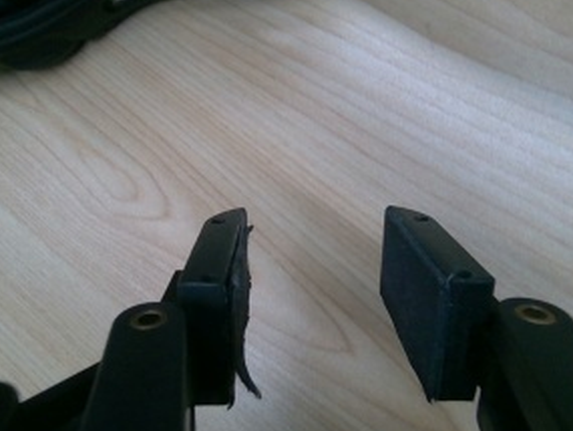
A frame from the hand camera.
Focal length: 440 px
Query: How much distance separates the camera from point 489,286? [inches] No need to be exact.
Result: 3 in.
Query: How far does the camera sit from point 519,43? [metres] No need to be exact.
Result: 0.14 m.
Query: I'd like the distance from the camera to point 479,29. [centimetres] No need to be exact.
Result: 14 cm.
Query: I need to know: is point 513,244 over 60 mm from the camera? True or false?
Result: True.
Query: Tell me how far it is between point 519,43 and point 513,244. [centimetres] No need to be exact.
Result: 7 cm.
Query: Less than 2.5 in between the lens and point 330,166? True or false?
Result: False.
